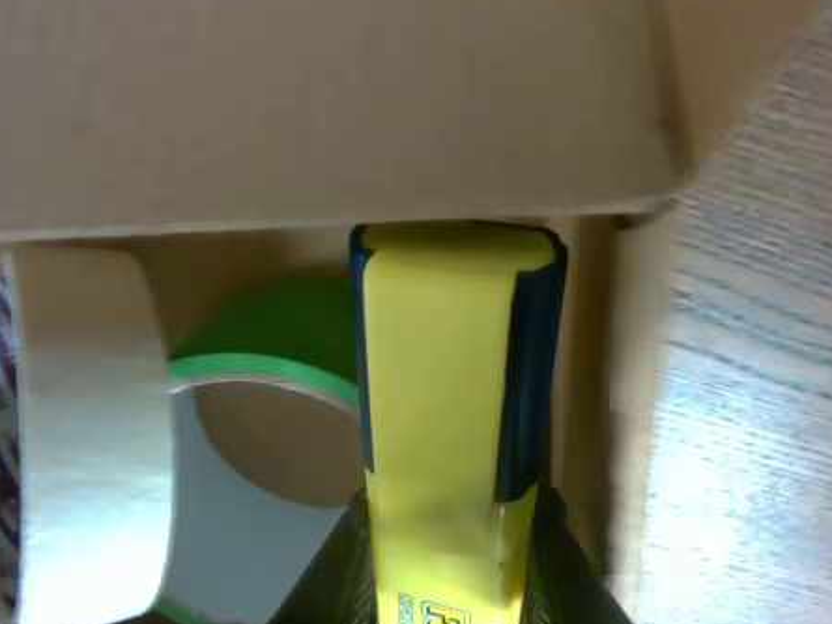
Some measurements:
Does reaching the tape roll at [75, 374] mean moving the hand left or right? left
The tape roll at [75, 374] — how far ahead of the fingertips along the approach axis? 2.4 cm
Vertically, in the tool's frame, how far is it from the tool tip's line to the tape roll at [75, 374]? 1.5 cm up
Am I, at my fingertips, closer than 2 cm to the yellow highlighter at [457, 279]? no
